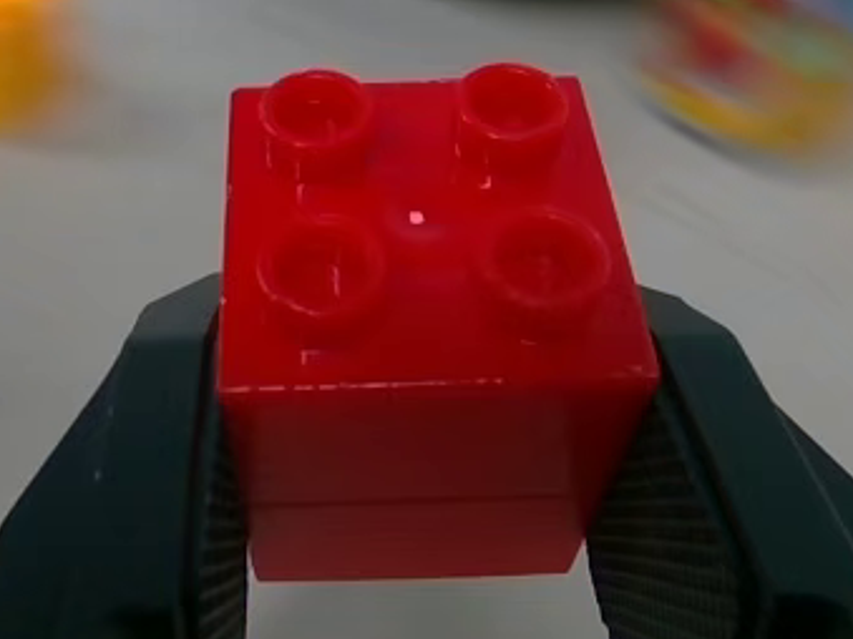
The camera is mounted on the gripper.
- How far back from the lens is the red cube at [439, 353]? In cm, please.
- 7.1 cm.
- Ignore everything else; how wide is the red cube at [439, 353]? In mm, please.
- 31 mm.
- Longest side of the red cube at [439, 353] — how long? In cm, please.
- 4.4 cm.
